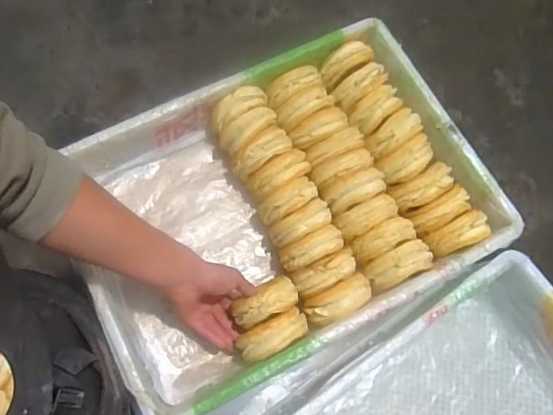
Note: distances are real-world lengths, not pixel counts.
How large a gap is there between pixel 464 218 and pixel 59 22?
170.7 cm

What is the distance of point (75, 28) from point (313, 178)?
4.899 feet

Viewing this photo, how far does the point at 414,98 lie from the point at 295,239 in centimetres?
30.3

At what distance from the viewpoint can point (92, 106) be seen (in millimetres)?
1801

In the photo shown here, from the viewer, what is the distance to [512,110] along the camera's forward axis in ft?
6.187

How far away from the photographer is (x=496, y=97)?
1895mm

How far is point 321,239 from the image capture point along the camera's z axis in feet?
2.248

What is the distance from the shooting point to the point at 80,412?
0.433 metres

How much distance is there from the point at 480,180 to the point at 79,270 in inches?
23.54

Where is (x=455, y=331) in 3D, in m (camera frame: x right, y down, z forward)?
(0.281, 0.198, 0.794)

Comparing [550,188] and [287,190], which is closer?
[287,190]

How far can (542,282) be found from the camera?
70.9 centimetres

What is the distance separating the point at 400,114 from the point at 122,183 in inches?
18.34

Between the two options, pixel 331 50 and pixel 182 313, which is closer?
pixel 182 313

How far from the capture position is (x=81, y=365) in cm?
45.8

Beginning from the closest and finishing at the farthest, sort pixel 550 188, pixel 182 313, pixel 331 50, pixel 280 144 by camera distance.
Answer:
pixel 182 313 < pixel 280 144 < pixel 331 50 < pixel 550 188

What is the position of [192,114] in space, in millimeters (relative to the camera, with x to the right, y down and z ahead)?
(-138, -151, 744)

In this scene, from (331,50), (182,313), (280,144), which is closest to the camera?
(182,313)

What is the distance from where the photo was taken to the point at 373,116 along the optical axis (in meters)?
0.775

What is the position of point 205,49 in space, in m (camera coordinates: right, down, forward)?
(-0.299, -0.655, 1.908)

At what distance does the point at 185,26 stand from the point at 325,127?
4.496ft

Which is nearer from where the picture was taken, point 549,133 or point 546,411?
point 546,411

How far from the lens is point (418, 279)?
27.26 inches
